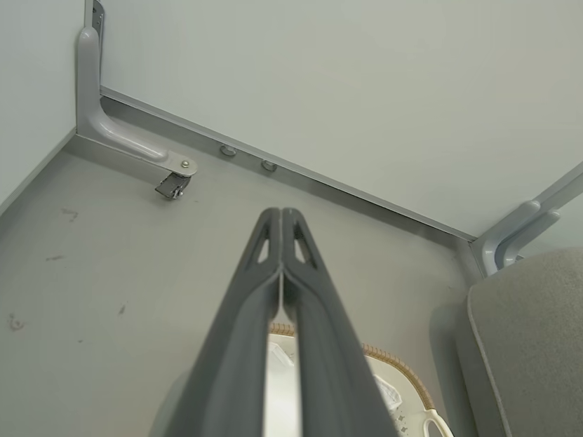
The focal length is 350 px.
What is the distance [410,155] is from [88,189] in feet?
2.071

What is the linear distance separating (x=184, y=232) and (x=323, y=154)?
1.085ft

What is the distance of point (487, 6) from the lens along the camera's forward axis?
1.667ft

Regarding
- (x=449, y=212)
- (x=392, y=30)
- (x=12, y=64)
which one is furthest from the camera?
(x=449, y=212)

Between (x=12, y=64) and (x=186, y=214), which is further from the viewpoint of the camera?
(x=186, y=214)

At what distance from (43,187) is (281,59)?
0.464m

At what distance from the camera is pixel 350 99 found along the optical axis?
62.9 cm

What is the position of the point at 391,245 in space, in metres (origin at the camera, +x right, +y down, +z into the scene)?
(0.243, 0.065, 0.851)

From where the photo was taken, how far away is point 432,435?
439 mm

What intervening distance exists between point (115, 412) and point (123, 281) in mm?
180

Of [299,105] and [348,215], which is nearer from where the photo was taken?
[299,105]

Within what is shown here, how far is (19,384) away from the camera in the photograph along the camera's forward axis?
386 mm

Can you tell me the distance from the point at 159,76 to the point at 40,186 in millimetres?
286

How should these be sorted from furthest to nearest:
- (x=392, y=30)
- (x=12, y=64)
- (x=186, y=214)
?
(x=186, y=214), (x=392, y=30), (x=12, y=64)

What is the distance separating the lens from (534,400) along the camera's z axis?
49.2cm

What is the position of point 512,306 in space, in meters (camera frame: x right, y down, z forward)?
(0.357, 0.141, 0.571)

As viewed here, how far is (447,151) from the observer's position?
706 millimetres

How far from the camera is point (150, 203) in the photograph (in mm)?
622

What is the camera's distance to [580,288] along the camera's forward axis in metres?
0.501

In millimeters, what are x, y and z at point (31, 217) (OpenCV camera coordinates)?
(-408, 0, 506)

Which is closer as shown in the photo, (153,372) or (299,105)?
(153,372)

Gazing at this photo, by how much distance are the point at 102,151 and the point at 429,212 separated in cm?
74.1

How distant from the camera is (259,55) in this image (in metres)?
0.574
